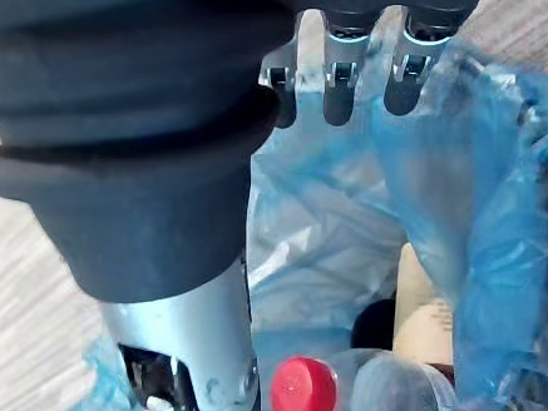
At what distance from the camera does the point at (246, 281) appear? 8.9 centimeters
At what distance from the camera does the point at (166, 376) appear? 7.6 centimeters
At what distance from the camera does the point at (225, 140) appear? 6.1 centimeters
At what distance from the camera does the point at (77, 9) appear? 4.6 centimeters
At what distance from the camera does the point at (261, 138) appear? 6.9 centimeters
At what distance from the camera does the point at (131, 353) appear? 7.6 centimeters
